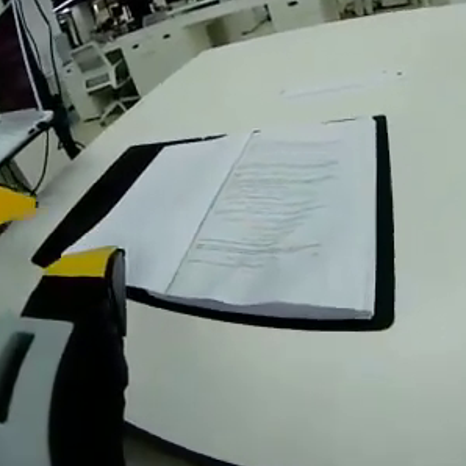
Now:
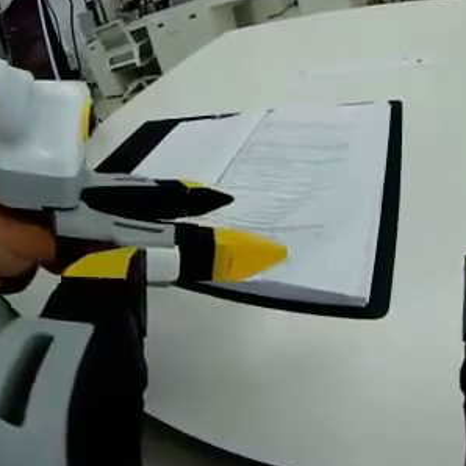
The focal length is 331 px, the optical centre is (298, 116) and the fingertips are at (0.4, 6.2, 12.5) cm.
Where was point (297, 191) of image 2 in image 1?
[291, 211]
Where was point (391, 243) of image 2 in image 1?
[390, 257]
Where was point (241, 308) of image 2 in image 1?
[246, 330]
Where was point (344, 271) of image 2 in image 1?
[346, 287]
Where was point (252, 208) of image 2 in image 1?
[249, 231]
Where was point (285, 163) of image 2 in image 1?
[276, 184]
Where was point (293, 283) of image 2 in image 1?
[296, 302]
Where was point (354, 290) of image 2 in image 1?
[358, 304]
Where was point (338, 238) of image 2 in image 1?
[337, 255]
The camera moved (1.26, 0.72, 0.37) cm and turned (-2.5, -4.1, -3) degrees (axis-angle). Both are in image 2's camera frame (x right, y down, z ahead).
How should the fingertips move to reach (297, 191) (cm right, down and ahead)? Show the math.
Match in image 1: (291, 211)
Lens distortion: small
Corrected for the turn = (291, 211) rotated by (2.5, 4.1, 3) degrees = (310, 196)
Shift in x = 310 − 297 = 13 px
Pixels from centre = 310 − 298 = 12 px
Depth = (focal length × move right − pixels from centre × move ahead) / shift = (331 × 1.26 − 12 × 0.37) / 13 = (417.06 − 4.44) / 13 = 412.62 / 13 = 31.7 cm
Right of the camera = (x − centre x) × depth / focal length = (297 − 298) × 31.7 / 331 = -0.1 cm
Down from the camera = (y − centre y) × depth / focal length = (191 − 116) × 31.7 / 331 = 7.2 cm
Offset = (right, down, depth) − fingertips = (-0.1, 7.2, 31.7) − (0.4, 6.2, 12.5) = (-0.5, 1.0, 19.2) cm
Would closing now pinch that exact spot? no
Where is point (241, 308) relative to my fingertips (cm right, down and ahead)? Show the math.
Match in image 1: (246, 330)
Lens distortion: too large to triangulate
Depth ≈ 22.6 cm
Right of the camera ≈ -4.5 cm
Down from the camera ≈ 15.1 cm
Offset = (right, down, depth) − fingertips = (-4.5, 15.1, 22.6) − (0.4, 6.2, 12.5) = (-4.9, 8.9, 10.1) cm
Would closing now pinch that exact spot? no
